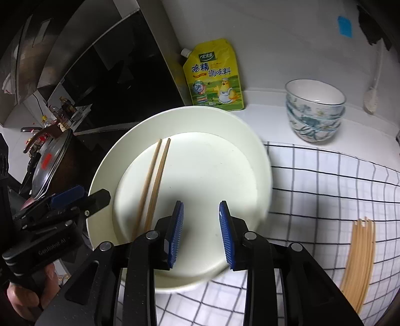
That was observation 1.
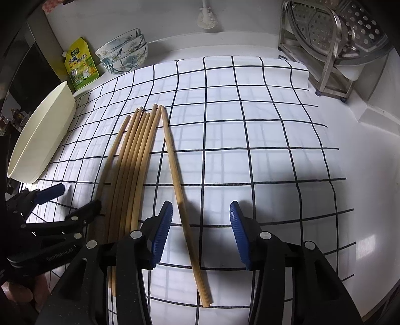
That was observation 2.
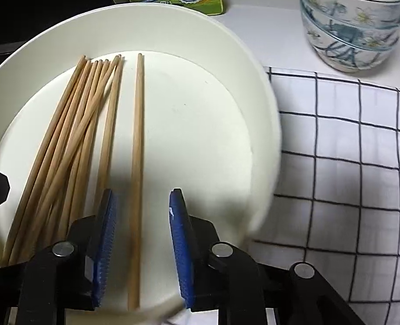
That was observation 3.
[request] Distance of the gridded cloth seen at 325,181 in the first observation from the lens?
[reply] 7.7 inches
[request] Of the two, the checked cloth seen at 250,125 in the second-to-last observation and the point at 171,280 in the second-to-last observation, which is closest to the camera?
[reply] the point at 171,280 in the second-to-last observation
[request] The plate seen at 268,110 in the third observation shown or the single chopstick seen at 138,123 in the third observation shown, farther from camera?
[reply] the single chopstick
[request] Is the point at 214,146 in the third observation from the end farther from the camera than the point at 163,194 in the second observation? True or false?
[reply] true
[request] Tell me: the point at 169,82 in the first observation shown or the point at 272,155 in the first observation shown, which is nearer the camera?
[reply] the point at 272,155 in the first observation shown
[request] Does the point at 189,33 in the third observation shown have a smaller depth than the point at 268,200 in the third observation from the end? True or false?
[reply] false
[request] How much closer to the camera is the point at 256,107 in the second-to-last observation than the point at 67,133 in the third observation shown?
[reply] 2.0 inches
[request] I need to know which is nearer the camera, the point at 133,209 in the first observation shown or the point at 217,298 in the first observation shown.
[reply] the point at 217,298 in the first observation shown
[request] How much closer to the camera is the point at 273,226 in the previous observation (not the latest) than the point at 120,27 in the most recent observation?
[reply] 4.9 inches
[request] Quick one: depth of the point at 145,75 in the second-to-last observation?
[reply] 9.2 inches
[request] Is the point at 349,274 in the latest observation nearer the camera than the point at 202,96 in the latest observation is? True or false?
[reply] true
